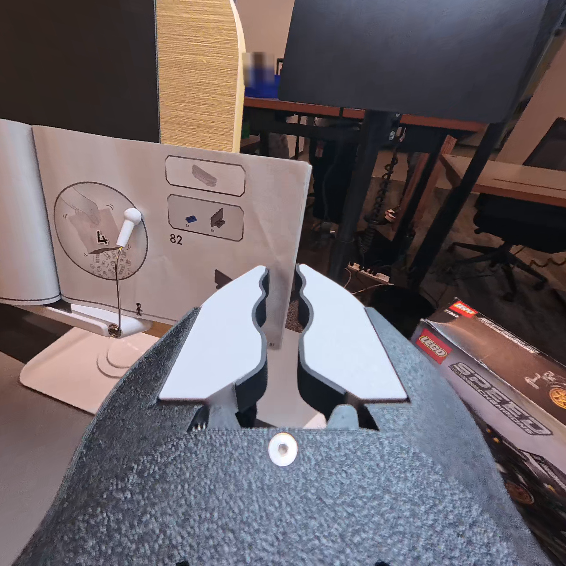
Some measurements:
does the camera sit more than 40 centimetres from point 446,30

no

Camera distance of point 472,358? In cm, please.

21.0 centimetres, roughly.

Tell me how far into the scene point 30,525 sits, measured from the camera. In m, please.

0.207 metres from the camera.

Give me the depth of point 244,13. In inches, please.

That's 126.3 inches.

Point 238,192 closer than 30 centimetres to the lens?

yes

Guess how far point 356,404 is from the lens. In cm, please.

That's 6.3 centimetres.

